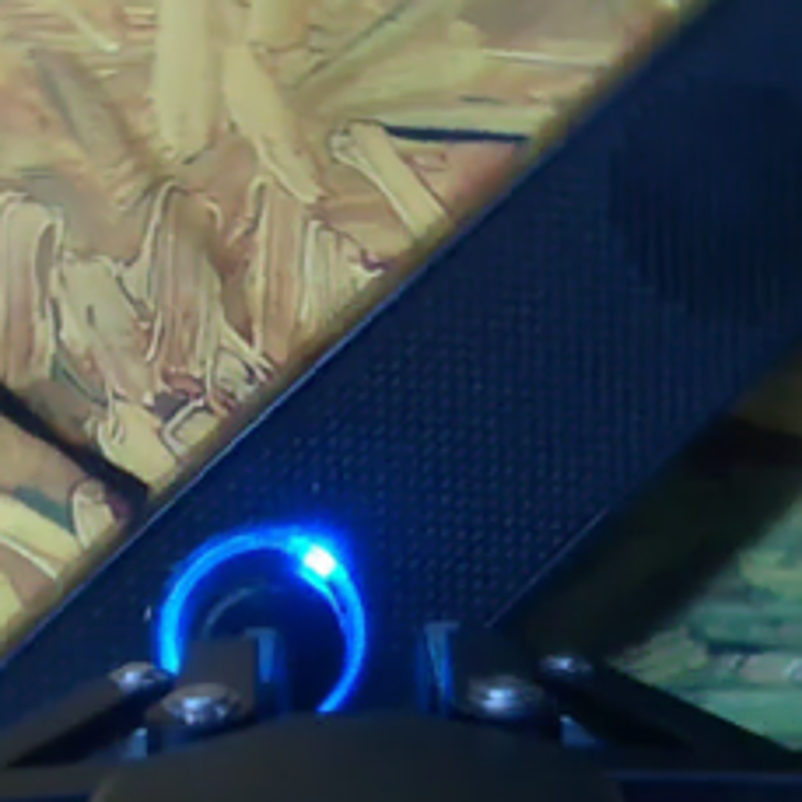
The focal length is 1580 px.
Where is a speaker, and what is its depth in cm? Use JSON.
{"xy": [408, 485], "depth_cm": 27.6}
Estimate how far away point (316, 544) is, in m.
0.273
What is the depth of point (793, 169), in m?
0.283
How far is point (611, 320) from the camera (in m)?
0.280
